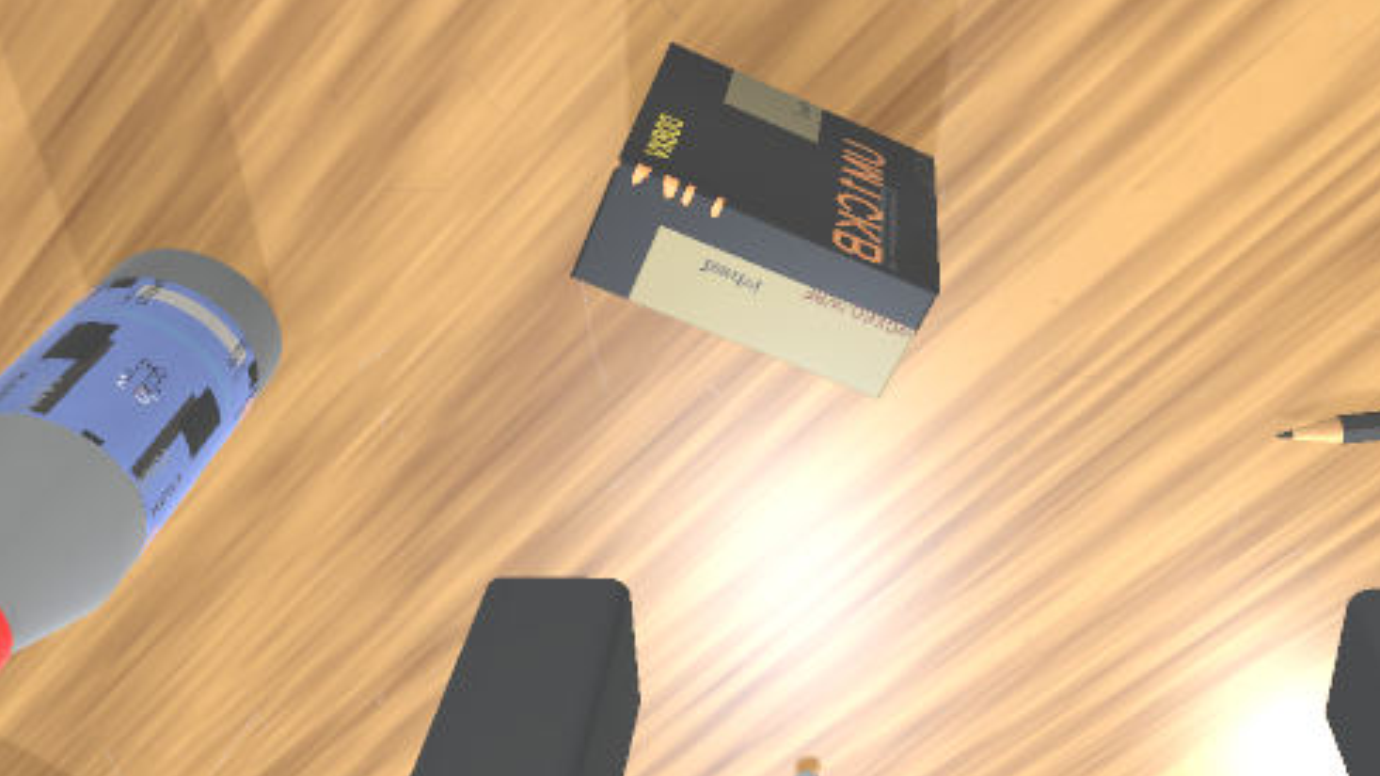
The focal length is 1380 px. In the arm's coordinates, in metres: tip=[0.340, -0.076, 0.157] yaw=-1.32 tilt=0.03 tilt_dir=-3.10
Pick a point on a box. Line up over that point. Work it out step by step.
Box: pixel (769, 224)
Going straight down, the gripper lands at: (940, 13)
Error right in the picture: about -0.033 m
Error up in the picture: about -0.020 m
Picture right, in the arm's axes = (cos(yaw), sin(yaw)) = (cos(-1.32), sin(-1.32)) = (0.248, -0.969)
Picture up, in the arm's axes = (-sin(yaw), cos(yaw)) = (0.969, 0.248)
Move = error right * picture right + error up * picture up = -0.033 * (0.248, -0.969) + (-0.020) * (0.969, 0.248) = (-0.028, 0.027) m
Target = tip + move = (0.340, -0.076) + (-0.028, 0.027) = (0.312, -0.049) m
Distance to move = sqrt((-0.028)^2 + 0.027^2) = 0.039 m
Lined up already (within 0.02 m)? 0.039 >= 0.02, so no
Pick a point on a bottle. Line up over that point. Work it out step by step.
Bottle: pixel (43, 489)
Going straight down, the gripper lands at: (940, 13)
Error right in the picture: about -0.174 m
Error up in the picture: about -0.069 m
Picture right, in the arm's axes = (cos(yaw), sin(yaw)) = (cos(-1.32), sin(-1.32)) = (0.248, -0.969)
Picture up, in the arm's axes = (-sin(yaw), cos(yaw)) = (0.969, 0.248)
Move = error right * picture right + error up * picture up = -0.174 * (0.248, -0.969) + (-0.069) * (0.969, 0.248) = (-0.110, 0.151) m
Target = tip + move = (0.340, -0.076) + (-0.110, 0.151) = (0.230, 0.075) m
Distance to move = sqrt((-0.110)^2 + 0.151^2) = 0.187 m
Lined up already (within 0.02 m)? 0.187 >= 0.02, so no
